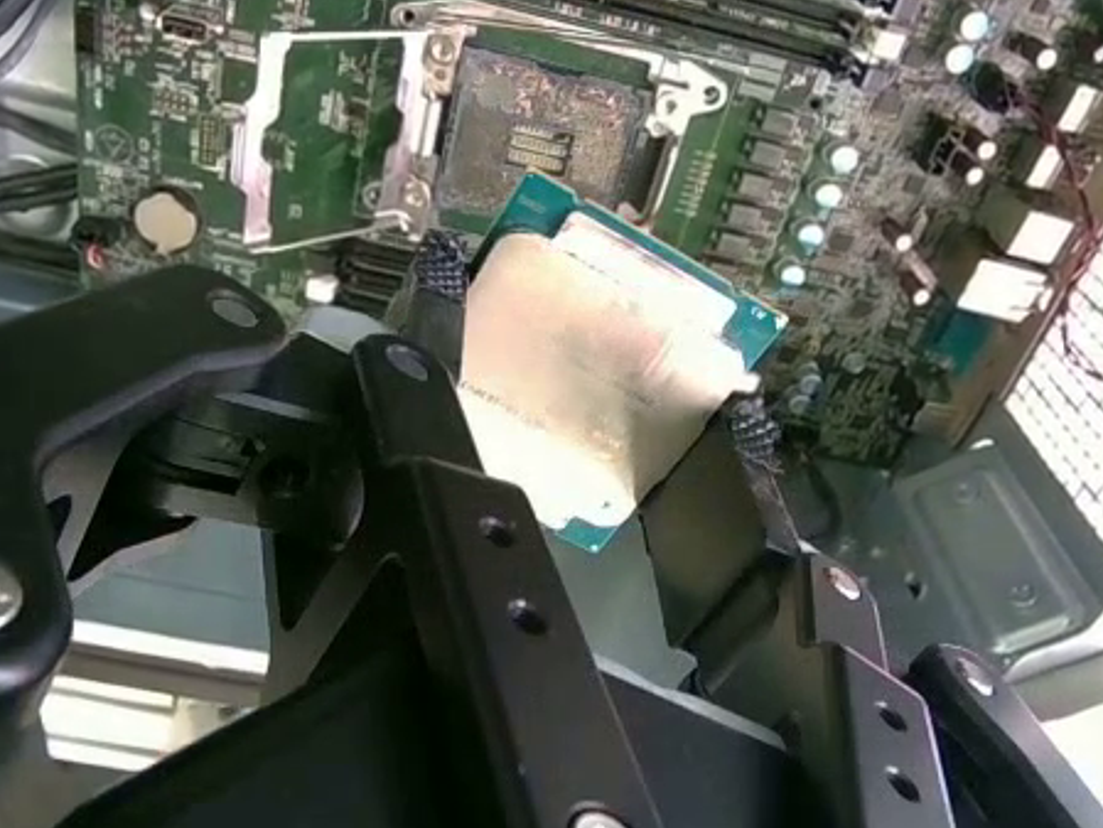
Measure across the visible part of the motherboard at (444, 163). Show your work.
Actual span ≈ 30.5 cm
Edges: (82, 163), (1072, 163)
Span in the image = 1072 − 82 = 990 px
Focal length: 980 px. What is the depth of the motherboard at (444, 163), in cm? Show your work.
Distance = focal length × actual span ÷ span in the image = 980 × 30.5 ÷ 990 = 30.2 cm
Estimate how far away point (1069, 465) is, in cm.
27.8
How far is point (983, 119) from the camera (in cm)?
29.4
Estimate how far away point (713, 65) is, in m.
0.289
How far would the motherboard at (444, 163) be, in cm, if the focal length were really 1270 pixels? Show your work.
Distance = focal length × actual span ÷ span in the image = 1270 × 30.5 ÷ 990 = 39.1 cm
